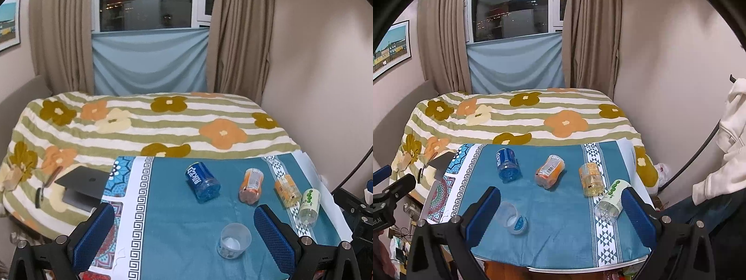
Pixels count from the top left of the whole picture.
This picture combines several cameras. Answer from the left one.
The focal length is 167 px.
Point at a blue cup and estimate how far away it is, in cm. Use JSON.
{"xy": [202, 182], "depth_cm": 39.6}
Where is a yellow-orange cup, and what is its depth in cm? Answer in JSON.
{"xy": [287, 190], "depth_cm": 38.7}
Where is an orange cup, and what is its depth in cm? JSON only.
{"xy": [251, 186], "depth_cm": 38.8}
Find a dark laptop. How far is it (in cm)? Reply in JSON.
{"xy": [83, 184], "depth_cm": 56.5}
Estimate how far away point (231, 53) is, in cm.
122.1
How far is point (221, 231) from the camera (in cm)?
36.1
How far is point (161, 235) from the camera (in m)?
0.350
